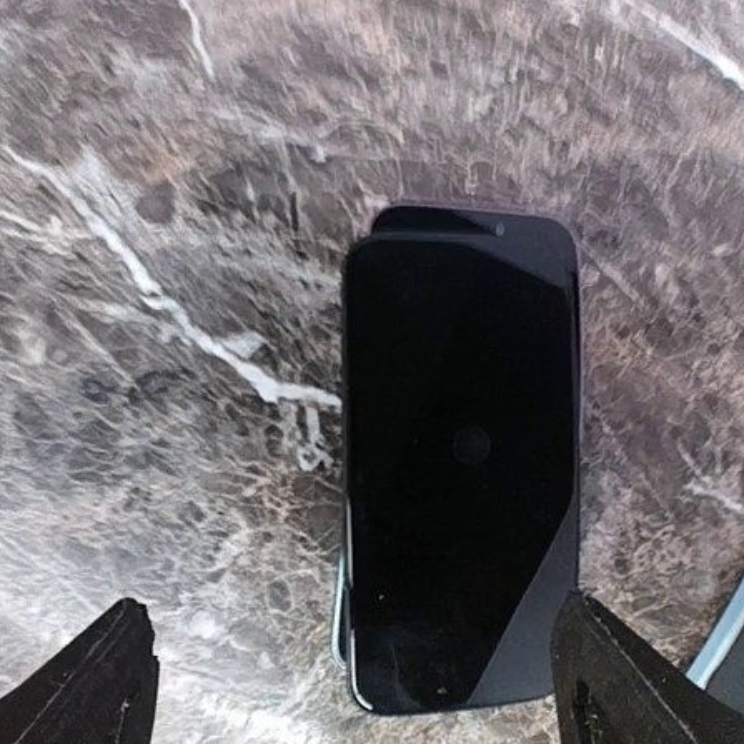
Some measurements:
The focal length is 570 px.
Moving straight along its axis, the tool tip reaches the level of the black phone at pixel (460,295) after 95mm.
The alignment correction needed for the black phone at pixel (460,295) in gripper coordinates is 31mm to the right and 29mm up.
